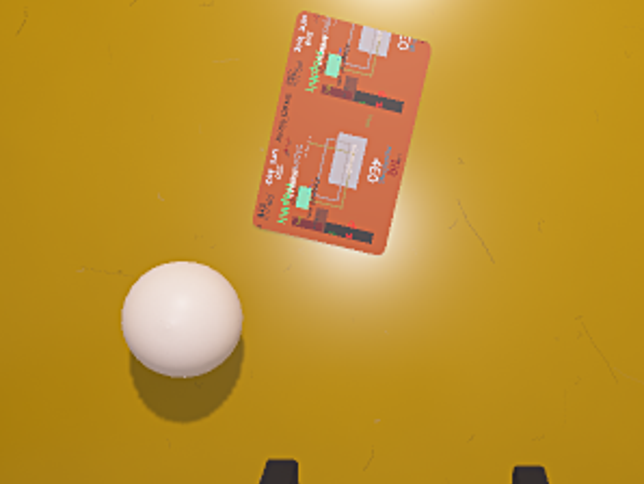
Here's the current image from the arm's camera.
> What distance separates the ball at (182, 318) from the camera?
25.2cm
> Range to the card at (342, 132)?
29.2cm
> Tell me how far into the scene point (541, 456) sits, measured from the camera.
28.6cm
> How far away from the viewer does point (493, 467) sit?
28.7cm
> What distance is point (640, 85) from the camera at?
28.6cm
> Can you tell if point (139, 320) is more than 40cm away from the camera?
no
